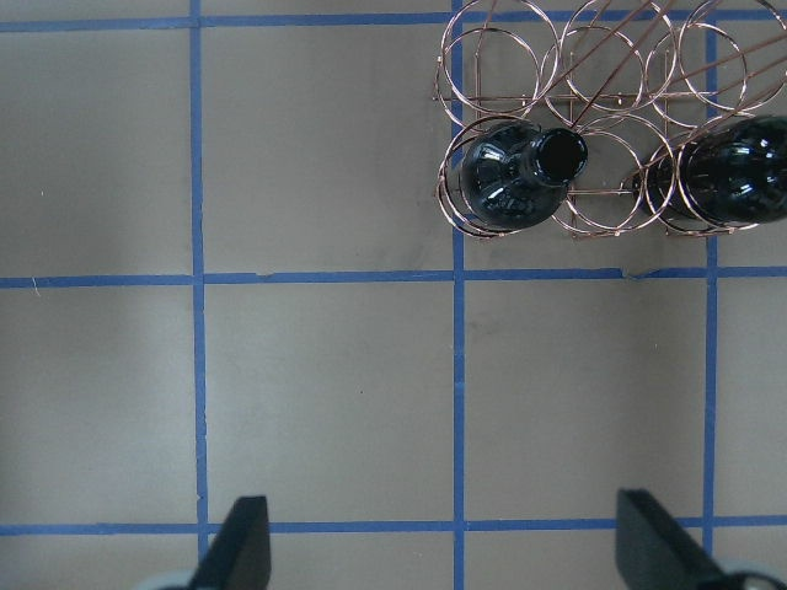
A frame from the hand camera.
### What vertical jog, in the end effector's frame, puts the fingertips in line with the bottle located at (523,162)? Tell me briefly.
Go 0.111 m up.

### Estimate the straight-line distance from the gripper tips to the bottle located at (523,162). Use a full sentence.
The distance separating the bottle located at (523,162) from the fingertips is 0.200 m.

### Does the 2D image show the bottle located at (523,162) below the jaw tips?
No.

